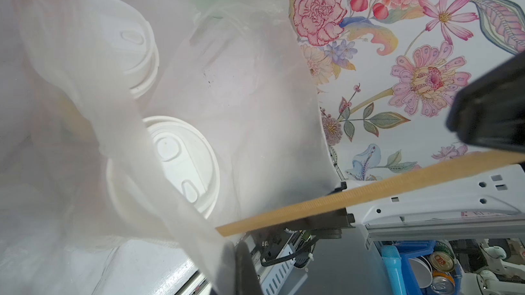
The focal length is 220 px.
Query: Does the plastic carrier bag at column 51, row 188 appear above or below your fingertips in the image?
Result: above
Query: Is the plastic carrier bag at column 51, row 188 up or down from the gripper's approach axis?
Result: down
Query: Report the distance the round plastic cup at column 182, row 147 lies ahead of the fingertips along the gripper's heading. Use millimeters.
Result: 68 mm
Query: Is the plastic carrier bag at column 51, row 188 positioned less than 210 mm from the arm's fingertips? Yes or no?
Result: no
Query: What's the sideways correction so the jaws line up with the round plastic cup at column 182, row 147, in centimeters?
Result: left by 4 cm
